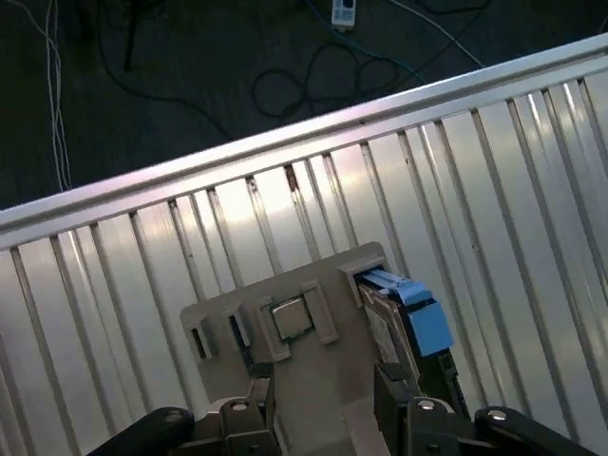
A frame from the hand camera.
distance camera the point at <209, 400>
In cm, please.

Roughly 35.9 centimeters from the viewpoint.

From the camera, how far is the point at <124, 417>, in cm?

The point at <124, 417> sits about 36.1 centimeters away.

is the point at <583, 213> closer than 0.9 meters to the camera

yes

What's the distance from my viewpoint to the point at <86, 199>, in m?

The point at <86, 199> sits about 0.366 meters away.

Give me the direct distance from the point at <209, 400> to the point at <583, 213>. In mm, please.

Around 424 millimeters.

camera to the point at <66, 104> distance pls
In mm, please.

It's roughly 1196 millimeters from the lens.

